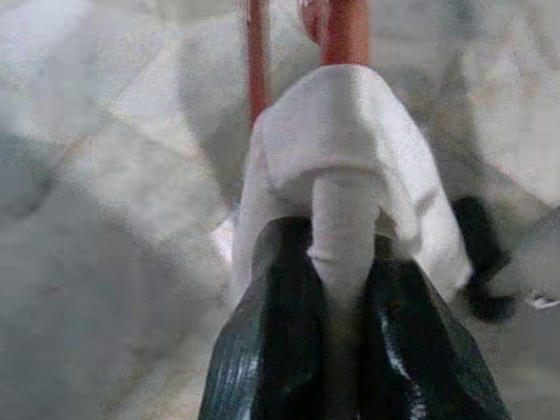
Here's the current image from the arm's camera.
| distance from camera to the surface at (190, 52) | 68.5 centimetres |
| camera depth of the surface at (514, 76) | 67.3 centimetres |
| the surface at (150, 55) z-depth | 68.5 centimetres |
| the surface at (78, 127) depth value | 67.3 centimetres |
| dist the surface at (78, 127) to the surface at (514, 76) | 70.4 centimetres |
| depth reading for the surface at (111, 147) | 66.8 centimetres |
